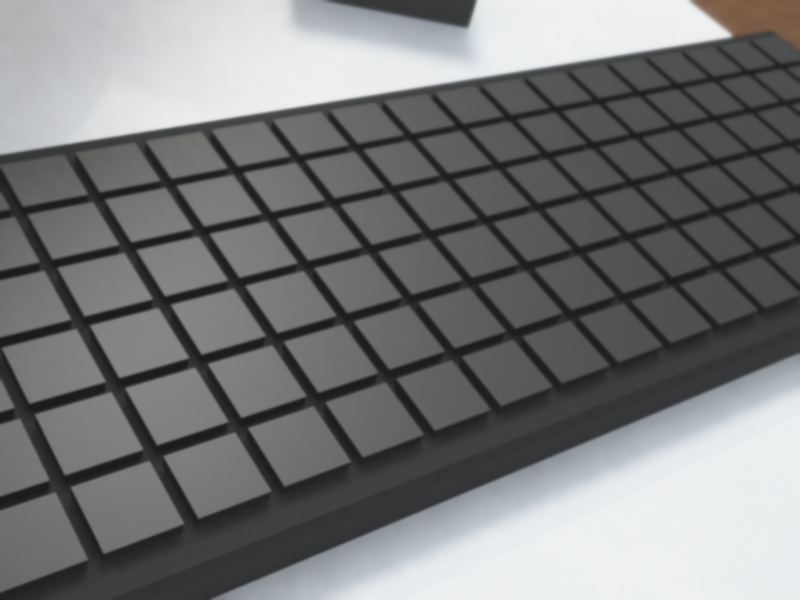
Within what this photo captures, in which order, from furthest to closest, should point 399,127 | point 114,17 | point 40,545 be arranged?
point 114,17, point 399,127, point 40,545

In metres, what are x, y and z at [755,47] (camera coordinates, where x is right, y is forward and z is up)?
(0.135, 0.420, 0.096)

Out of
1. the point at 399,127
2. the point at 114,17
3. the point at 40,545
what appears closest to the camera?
the point at 40,545

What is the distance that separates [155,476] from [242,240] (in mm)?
74

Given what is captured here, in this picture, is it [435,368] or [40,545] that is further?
[435,368]

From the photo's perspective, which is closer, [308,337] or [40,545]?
[40,545]

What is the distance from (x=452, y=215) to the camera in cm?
29.8

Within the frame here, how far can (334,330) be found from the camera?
10.08 inches

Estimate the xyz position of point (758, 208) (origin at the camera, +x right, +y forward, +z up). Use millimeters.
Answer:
(110, 338, 28)

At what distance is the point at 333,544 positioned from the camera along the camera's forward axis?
0.756ft

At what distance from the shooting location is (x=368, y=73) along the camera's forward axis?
0.370 metres

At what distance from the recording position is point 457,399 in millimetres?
250

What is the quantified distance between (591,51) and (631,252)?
14.0cm

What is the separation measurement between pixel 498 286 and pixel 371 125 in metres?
0.069

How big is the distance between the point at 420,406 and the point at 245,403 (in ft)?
0.129

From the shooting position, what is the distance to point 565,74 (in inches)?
14.46

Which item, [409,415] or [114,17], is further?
[114,17]

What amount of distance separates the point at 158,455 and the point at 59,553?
0.031m

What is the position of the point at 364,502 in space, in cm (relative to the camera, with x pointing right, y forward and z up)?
(-0.7, 22.8, -4.2)

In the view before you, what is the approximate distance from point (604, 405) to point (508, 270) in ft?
0.151

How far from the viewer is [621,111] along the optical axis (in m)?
0.359

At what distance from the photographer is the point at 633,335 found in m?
0.281

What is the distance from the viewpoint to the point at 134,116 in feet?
1.059
